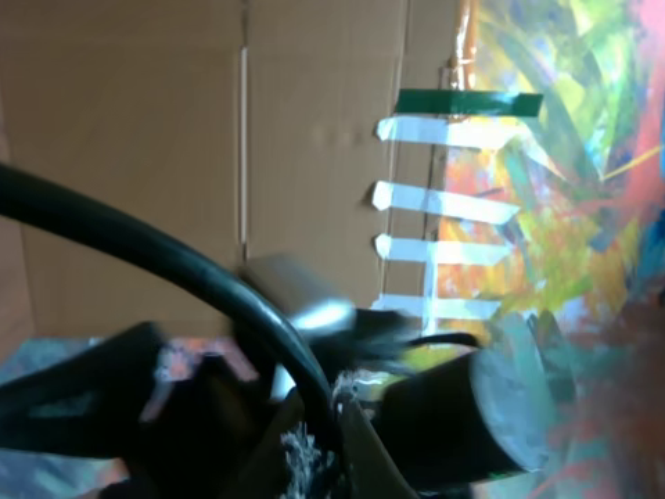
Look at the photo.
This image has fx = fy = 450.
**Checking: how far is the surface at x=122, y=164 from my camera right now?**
0.867m

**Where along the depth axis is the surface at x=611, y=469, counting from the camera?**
1.251m

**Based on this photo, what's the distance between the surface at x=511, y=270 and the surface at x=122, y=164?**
0.875m

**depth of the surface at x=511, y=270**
1.055m

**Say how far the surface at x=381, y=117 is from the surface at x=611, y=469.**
1.164m

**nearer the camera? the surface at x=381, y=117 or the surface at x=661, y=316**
The surface at x=381, y=117

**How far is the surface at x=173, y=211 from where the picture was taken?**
0.906m

